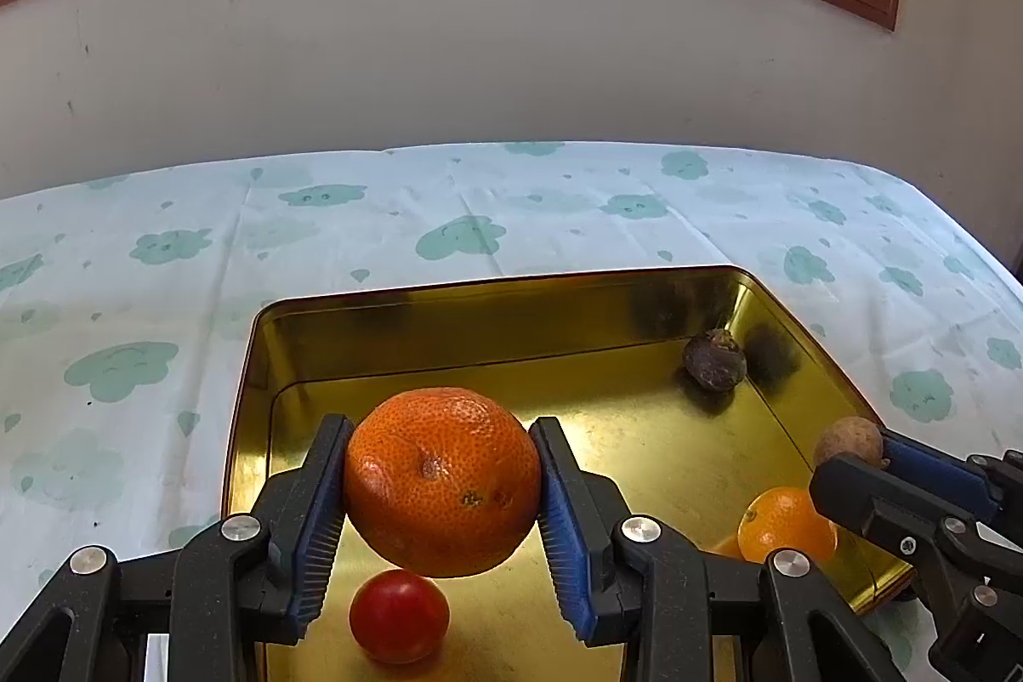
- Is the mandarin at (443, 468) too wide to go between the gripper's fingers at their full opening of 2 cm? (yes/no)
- yes
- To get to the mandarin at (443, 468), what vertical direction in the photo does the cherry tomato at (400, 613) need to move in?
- up
